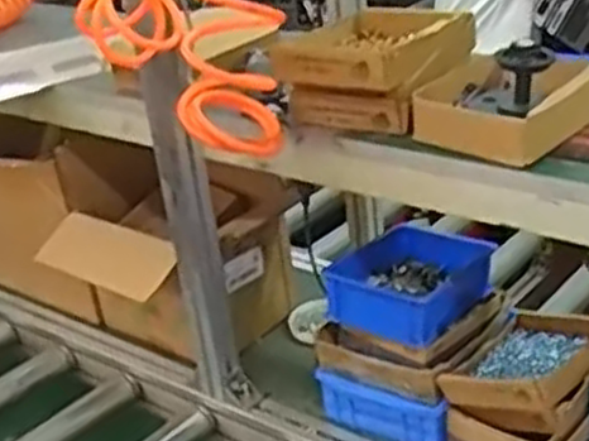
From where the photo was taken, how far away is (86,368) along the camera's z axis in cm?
144.4

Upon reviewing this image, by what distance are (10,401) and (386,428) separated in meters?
0.59

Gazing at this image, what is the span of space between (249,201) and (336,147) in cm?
41.3

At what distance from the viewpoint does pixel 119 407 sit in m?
1.34

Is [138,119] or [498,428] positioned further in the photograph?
[138,119]

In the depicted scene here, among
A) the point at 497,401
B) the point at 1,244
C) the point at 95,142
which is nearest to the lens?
the point at 497,401

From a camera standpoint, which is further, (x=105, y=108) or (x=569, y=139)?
(x=105, y=108)

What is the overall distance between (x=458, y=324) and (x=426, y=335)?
3.07 inches

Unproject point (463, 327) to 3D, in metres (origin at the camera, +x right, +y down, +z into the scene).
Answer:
(0.203, 0.130, 1.094)

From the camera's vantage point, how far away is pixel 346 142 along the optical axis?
0.96m

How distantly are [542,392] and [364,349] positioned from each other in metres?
0.23

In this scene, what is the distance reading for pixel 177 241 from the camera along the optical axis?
1.15 metres

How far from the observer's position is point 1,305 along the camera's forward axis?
157.9cm

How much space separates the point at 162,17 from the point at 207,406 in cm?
53.9

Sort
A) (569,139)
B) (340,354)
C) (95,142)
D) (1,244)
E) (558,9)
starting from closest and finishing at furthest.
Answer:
(569,139) → (340,354) → (95,142) → (1,244) → (558,9)

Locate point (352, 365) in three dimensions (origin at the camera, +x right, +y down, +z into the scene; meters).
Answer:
(0.071, 0.179, 1.123)

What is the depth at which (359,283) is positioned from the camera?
3.587ft

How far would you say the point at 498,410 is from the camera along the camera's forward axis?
99.9 centimetres

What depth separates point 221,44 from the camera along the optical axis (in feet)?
3.84

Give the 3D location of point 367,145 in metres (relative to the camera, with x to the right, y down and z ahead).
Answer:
(0.076, -0.077, 0.957)

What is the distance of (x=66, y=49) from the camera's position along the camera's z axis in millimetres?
1368

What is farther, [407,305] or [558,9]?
[558,9]

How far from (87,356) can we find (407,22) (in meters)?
0.73
